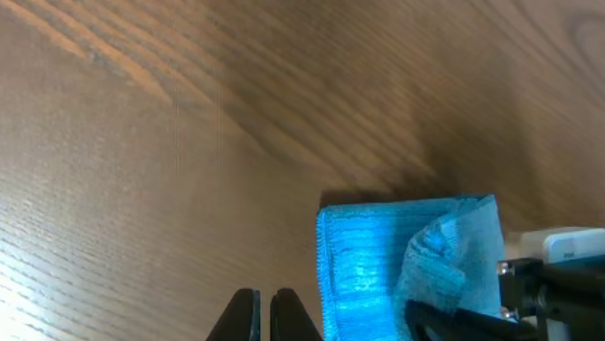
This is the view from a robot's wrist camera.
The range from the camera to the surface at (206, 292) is 317 millimeters.
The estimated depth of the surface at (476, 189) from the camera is 408 millimeters.
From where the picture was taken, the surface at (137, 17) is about 296 millimeters away.
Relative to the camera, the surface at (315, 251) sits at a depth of 349 millimeters.
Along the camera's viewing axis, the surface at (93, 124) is 286 millimeters out.
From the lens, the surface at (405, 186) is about 380 millimeters away.
